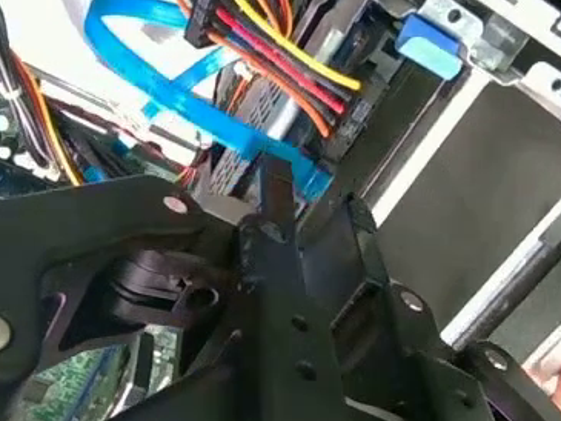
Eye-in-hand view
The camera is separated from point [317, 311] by 9.7 cm.
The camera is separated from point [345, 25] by 16.9 cm.
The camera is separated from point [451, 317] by 19.8 cm.
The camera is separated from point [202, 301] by 11.3 cm.
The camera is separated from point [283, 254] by 11.3 cm.
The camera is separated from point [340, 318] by 13.1 cm.
